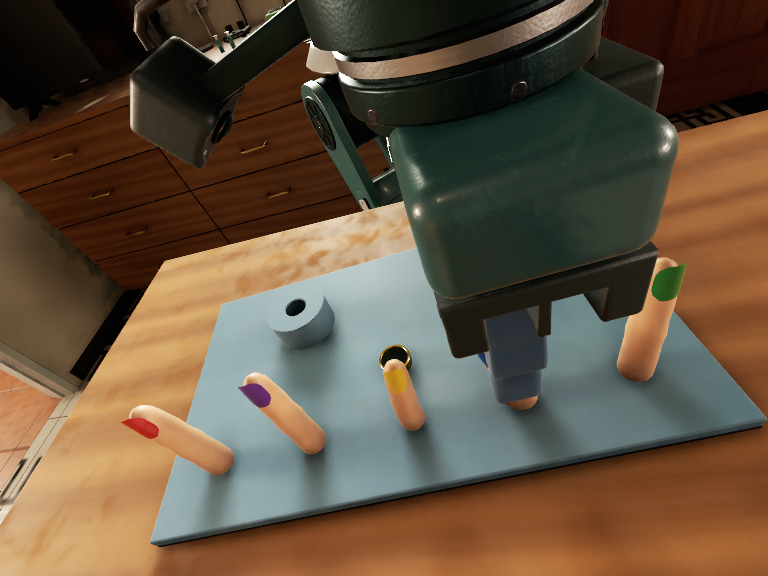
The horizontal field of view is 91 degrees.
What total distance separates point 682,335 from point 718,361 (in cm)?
2.2

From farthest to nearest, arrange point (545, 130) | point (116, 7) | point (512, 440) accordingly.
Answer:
point (116, 7) > point (512, 440) > point (545, 130)

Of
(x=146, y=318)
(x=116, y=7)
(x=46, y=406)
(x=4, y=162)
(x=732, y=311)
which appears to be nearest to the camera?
(x=732, y=311)

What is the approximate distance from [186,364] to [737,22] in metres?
2.227

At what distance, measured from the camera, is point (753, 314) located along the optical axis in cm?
22.6

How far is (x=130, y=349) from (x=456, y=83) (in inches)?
16.48

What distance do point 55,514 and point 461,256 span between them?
36.2 centimetres

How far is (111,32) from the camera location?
133.1 centimetres

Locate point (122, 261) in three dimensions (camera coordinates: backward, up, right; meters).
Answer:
(-1.726, 0.120, -1.187)

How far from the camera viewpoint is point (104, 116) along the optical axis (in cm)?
126.7

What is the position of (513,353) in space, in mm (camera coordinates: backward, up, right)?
(-138, -24, 47)

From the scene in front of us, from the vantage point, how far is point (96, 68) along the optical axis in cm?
141.3

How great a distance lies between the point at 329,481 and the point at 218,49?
156.3 cm

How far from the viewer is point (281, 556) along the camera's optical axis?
0.692 feet

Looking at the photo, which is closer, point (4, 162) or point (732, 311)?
point (732, 311)

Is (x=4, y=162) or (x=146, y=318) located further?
(x=4, y=162)

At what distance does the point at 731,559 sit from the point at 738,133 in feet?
1.154

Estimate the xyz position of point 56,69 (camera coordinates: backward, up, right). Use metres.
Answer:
(-1.416, 0.814, -1.219)

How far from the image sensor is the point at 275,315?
0.981 feet

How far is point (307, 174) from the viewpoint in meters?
1.411

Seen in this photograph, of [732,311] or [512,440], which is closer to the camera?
[512,440]

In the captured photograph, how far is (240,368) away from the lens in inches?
11.97

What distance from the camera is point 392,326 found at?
28.8 centimetres
